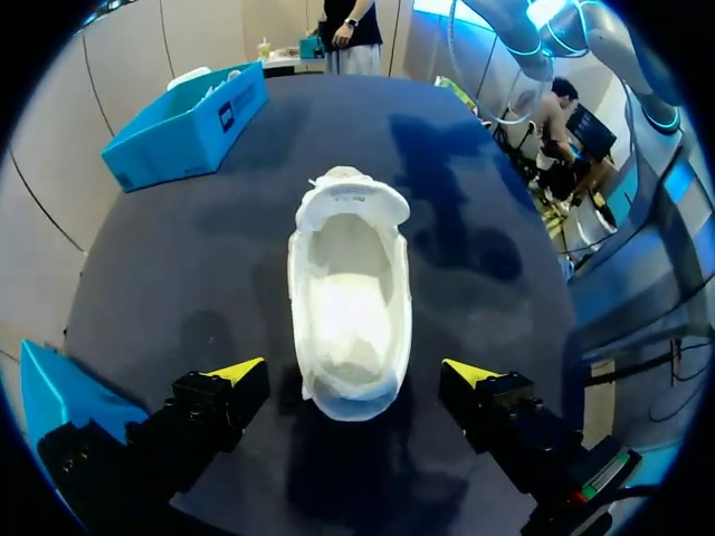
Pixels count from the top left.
Operator: Of the two, the surface at <274, 407> and the surface at <556, 288>, which is closest to the camera? Reply in plain English.
Robot: The surface at <274, 407>, by the look of it.
Operator: How far apart, point to point, are the surface at <274, 407> and the surface at <543, 201> (mm)? Reply in plain English.
Robot: That's roughly 2416 mm.
Operator: Compare the depth of the surface at <285, 404> and the surface at <286, 146>. Which is farther? Reply in plain English.
Robot: The farther one is the surface at <286, 146>.
Operator: For this image, determine the depth of the surface at <543, 201>. Report lengths in mm. Reply in plain English.
Robot: I'd estimate 1586 mm.
Operator: How far back from the lens is the surface at <390, 95> (mm)? Reply in plain English.
Robot: Around 562 mm.
Operator: Camera-to-surface at <488, 379> range (mm)? Reply in plain English.
Robot: It's 70 mm away.
